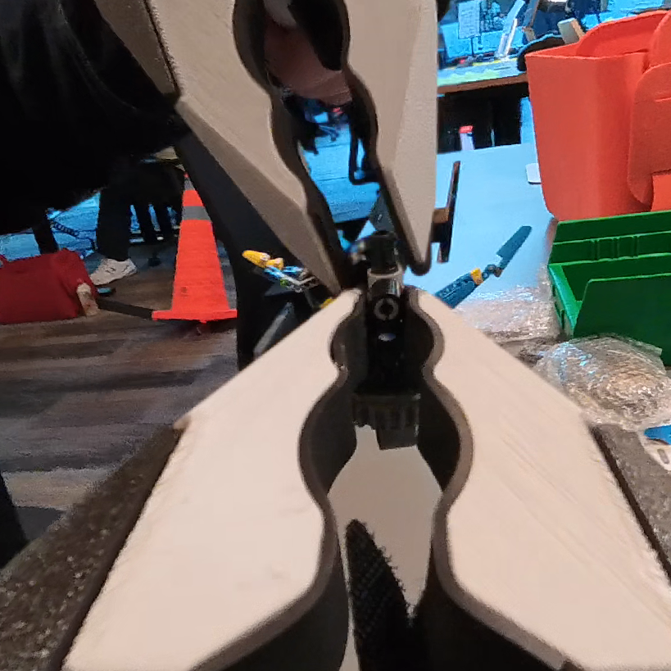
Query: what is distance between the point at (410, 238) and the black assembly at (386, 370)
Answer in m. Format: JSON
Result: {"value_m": 0.035}
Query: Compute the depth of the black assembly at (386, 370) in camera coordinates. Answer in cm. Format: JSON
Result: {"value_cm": 14.1}
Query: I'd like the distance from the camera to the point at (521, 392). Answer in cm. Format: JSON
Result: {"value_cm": 9.9}
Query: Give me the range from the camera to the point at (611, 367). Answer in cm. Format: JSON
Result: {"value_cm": 54.7}
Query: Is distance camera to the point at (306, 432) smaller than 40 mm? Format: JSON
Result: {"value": false}
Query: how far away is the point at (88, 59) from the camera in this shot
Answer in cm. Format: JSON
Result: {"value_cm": 33.6}
